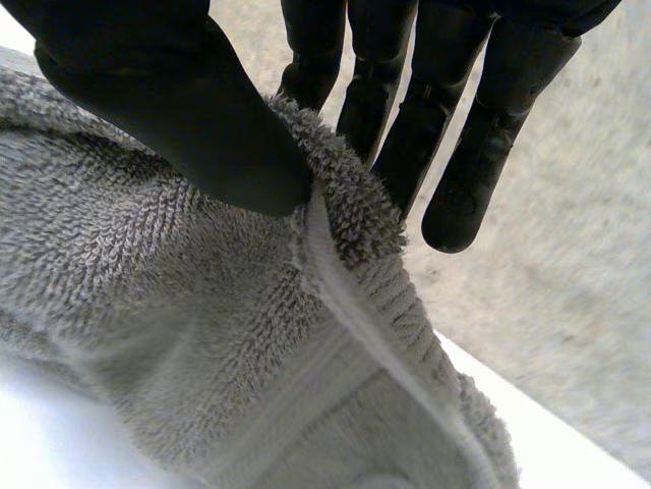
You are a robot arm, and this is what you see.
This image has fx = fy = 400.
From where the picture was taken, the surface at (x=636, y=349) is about 516 millimetres away.
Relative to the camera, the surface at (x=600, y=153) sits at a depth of 506 millimetres.
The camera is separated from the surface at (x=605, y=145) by 503 millimetres.
